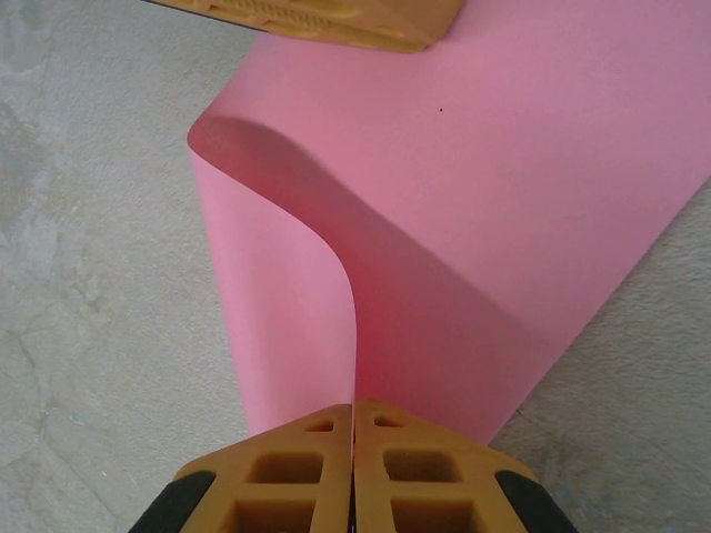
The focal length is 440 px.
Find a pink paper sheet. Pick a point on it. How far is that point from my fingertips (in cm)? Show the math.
Where the fingertips would meet: pixel (356, 421), depth ~ 9.4 cm
Pink paper sheet: pixel (452, 199), depth ~ 8.9 cm
Forward = object depth - fingertip depth = 8.9 - 9.4 = -0.5 cm
Right of the fingertips ~ 2.0 cm
Down from the fingertips ~ -4.7 cm
Total distance = sqrt(forward**2 + right**2 + down**2) = sqrt((-0.5)**2 + 2.0**2 + (-4.7)**2) = 5.1 cm
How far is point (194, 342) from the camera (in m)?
0.123
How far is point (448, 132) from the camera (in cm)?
8.8
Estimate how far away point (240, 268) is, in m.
0.109
